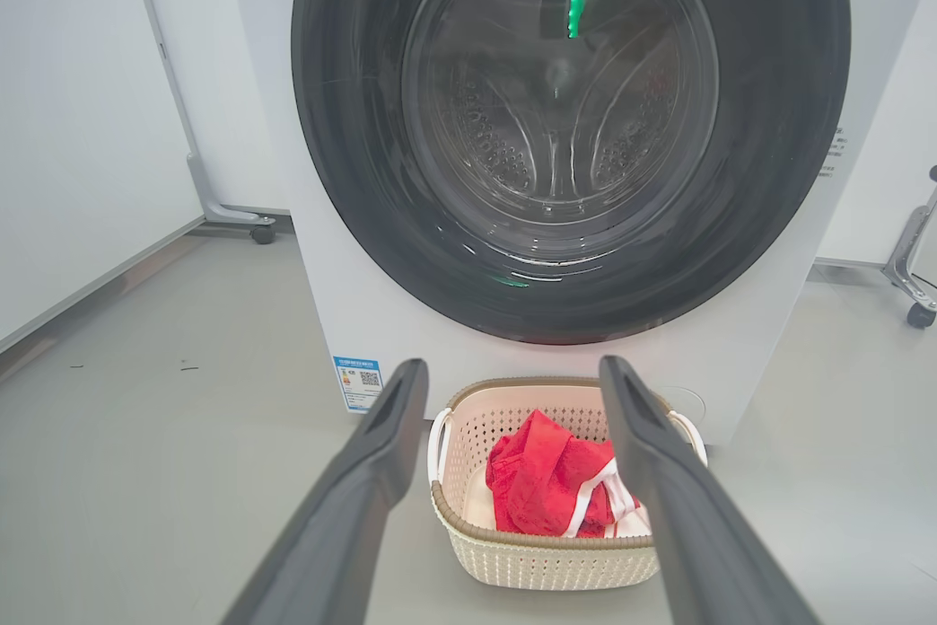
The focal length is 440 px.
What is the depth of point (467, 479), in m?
0.549
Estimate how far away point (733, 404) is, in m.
0.606
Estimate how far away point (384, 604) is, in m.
0.469
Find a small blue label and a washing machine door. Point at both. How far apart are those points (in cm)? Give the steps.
Small blue label: pixel (357, 383), depth ~ 65.0 cm
Washing machine door: pixel (784, 159), depth ~ 38.5 cm
Difference across the image ~ 52.2 cm
Depth difference = 65.0 - 38.5 = 26.5 cm
Distance = sqrt(difference across the image**2 + depth difference**2) = sqrt(52.2**2 + 26.5**2) = 58.5 cm
